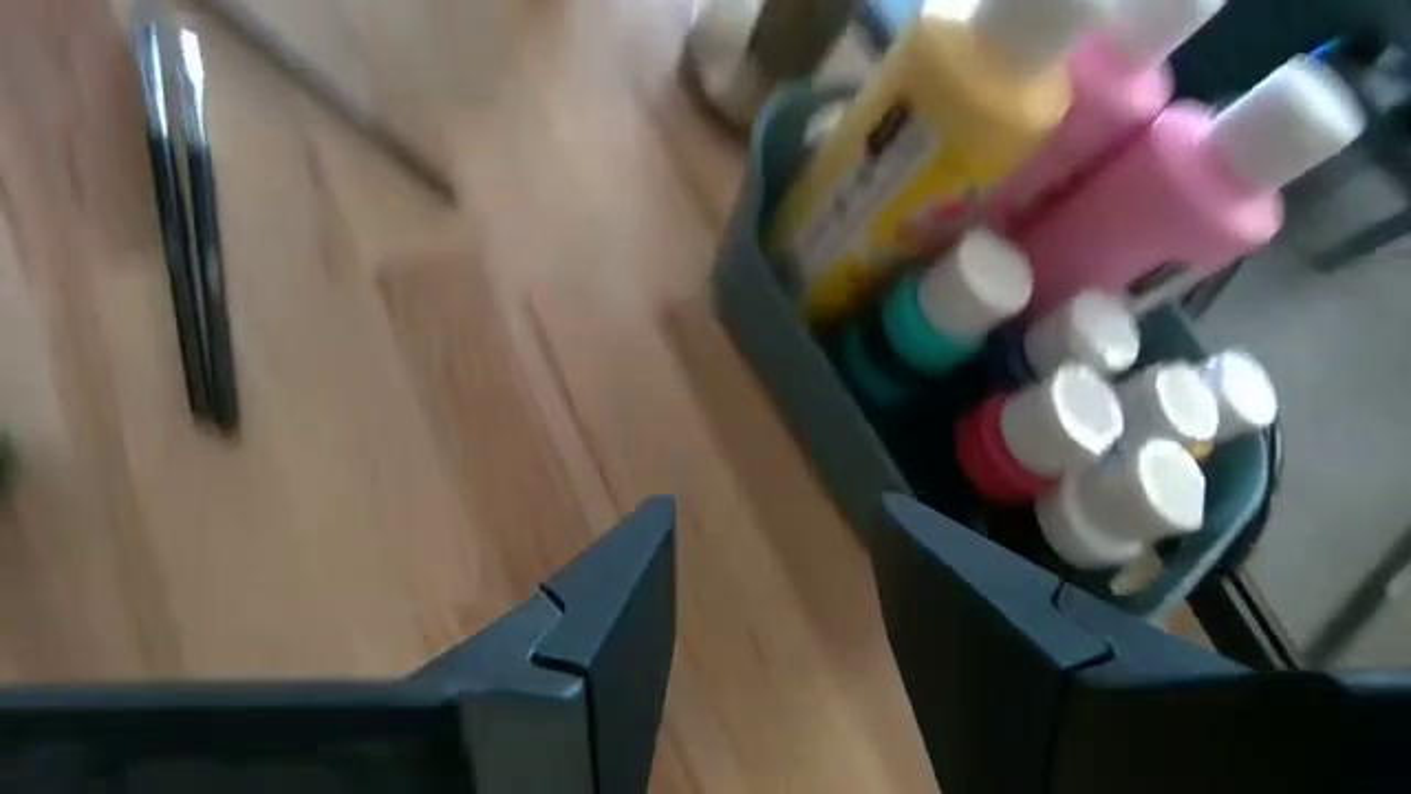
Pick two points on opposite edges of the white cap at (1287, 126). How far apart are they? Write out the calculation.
Actual span: about 2.7 cm
Edges: (1257, 86), (1316, 164)
Span in pixels = sqrt((1316 - 1257)^2 + (164 - 86)^2) = 98 px
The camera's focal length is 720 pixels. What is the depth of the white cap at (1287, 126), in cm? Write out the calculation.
Distance = focal length * actual span / span in pixels = 720 * 2.7 / 98 = 19.8 cm
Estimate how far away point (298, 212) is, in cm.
24.2
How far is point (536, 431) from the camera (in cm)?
24.5
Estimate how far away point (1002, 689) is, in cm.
6.8
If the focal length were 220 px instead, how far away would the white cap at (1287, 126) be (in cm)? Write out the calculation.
Distance = focal length * actual span / span in pixels = 220 * 2.7 / 98 = 6.1 cm
